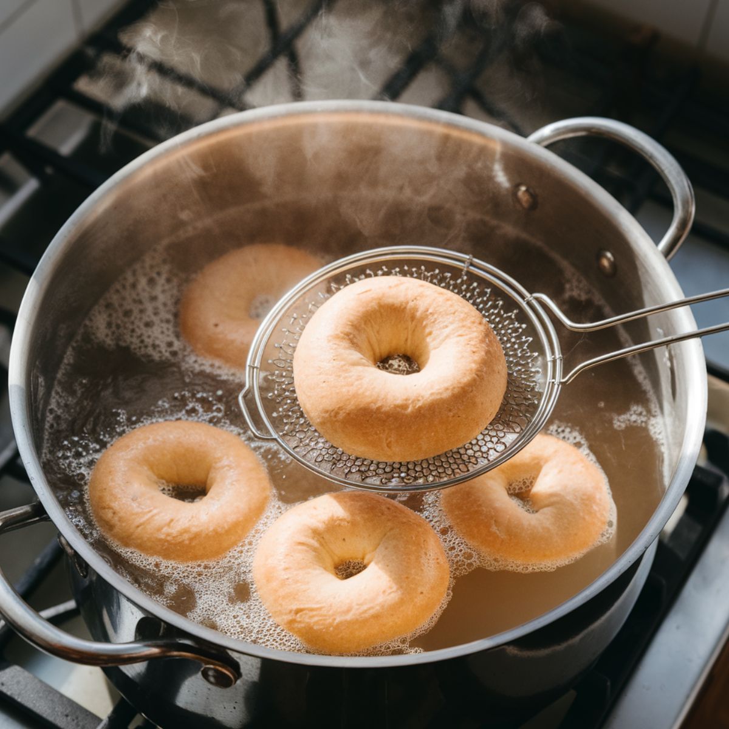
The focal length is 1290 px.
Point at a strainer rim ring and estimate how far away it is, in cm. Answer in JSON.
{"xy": [431, 256], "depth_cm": 67.1}
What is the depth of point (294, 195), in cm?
74.5
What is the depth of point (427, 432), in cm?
58.4
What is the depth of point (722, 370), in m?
0.714
